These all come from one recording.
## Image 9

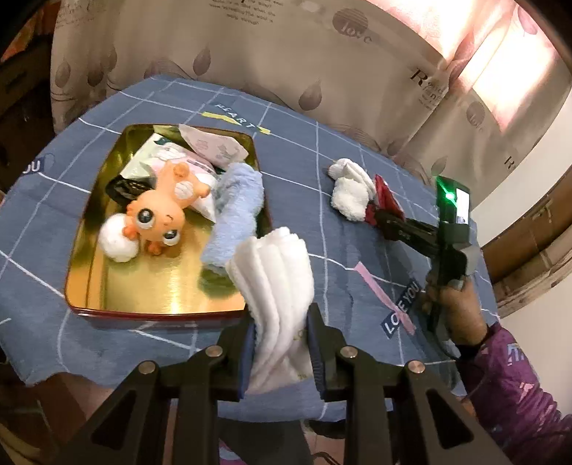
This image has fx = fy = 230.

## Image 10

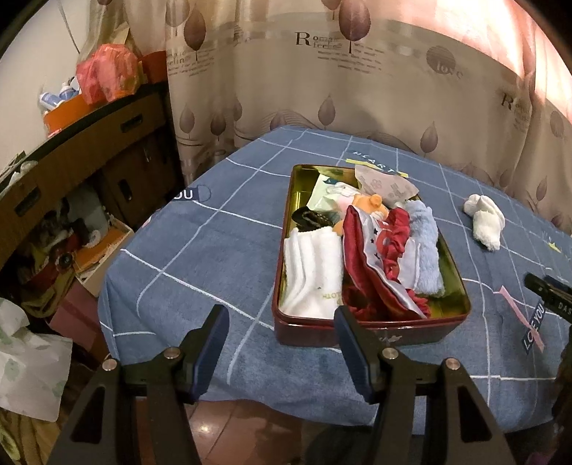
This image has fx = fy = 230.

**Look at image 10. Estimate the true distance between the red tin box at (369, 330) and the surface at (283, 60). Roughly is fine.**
Roughly 25 in.

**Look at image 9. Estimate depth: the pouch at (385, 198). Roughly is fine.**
13 in from the camera.

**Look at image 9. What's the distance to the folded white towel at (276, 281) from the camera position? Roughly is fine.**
4 in.

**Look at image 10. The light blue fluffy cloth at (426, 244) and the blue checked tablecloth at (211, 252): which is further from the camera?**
Looks like the blue checked tablecloth.

